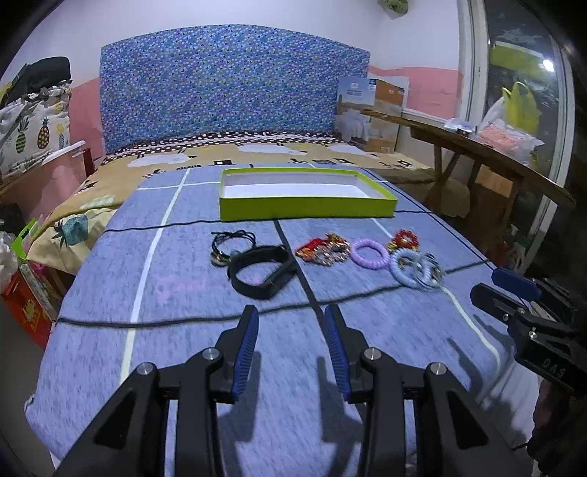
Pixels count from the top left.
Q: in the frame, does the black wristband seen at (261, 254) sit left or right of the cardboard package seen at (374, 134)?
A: Left
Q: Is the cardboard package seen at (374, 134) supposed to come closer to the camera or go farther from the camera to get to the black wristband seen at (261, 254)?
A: Closer
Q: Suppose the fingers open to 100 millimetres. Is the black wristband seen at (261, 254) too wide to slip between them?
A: No
